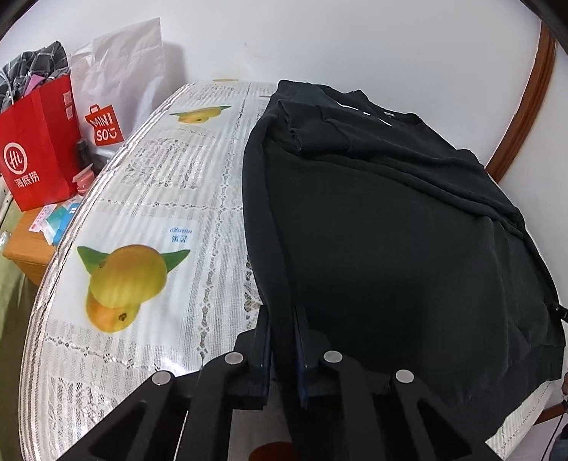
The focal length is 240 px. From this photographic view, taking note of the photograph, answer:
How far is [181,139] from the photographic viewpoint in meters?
0.232

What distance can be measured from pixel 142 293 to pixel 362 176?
21.9 cm

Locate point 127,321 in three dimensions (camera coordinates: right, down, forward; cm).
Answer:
(-8.9, 5.0, 10.4)

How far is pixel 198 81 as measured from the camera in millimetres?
412

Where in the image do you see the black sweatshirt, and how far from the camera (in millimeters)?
(378, 224), 184 millimeters

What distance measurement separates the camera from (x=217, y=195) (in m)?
0.183

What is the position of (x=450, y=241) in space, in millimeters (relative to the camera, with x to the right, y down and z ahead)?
(165, 7, 189)

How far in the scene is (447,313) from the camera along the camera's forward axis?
139 millimetres

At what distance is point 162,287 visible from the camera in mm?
123

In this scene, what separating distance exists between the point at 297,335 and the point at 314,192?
133 mm

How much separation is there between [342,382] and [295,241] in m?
0.105

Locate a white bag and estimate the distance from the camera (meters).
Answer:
(123, 83), 0.298 meters

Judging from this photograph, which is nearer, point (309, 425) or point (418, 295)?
point (309, 425)

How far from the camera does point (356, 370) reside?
64 mm

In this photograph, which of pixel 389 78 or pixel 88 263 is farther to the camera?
pixel 389 78

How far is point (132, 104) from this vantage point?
0.339m

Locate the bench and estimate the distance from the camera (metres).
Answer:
(138, 201), 0.163 metres

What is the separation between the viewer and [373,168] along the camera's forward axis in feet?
0.785

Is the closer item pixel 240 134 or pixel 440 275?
pixel 440 275

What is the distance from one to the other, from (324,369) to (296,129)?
229 mm

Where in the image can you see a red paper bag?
[36,148]
